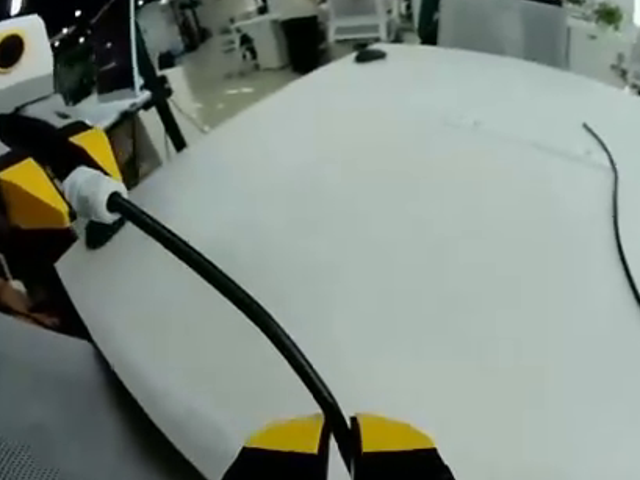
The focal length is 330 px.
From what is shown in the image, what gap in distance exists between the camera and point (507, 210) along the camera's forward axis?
339 mm

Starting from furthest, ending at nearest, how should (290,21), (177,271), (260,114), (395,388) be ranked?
(290,21) > (260,114) > (177,271) > (395,388)

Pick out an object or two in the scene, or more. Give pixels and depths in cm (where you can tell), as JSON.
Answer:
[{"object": "cable", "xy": [241, 300]}, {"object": "mesh office chair", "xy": [33, 479]}, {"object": "gland", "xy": [99, 202], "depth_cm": 10.7}]

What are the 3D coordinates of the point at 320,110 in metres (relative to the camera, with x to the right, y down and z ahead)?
(-0.001, -0.266, 0.642)

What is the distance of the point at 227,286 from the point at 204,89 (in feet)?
14.73

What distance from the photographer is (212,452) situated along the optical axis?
211mm

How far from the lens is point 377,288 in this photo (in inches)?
11.81

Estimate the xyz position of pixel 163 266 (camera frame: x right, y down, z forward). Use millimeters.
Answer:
(-197, 32, 383)

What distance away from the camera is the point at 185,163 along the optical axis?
58.8 centimetres

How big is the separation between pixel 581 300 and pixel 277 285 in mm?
301

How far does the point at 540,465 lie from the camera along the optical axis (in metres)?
0.15

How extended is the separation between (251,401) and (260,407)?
1.0cm

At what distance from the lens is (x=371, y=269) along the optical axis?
1.041 feet

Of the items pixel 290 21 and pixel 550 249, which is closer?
pixel 550 249

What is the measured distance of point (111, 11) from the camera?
454 millimetres

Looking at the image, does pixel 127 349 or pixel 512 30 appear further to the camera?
pixel 512 30

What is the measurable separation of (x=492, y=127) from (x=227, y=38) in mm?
4615

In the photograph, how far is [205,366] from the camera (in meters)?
0.27
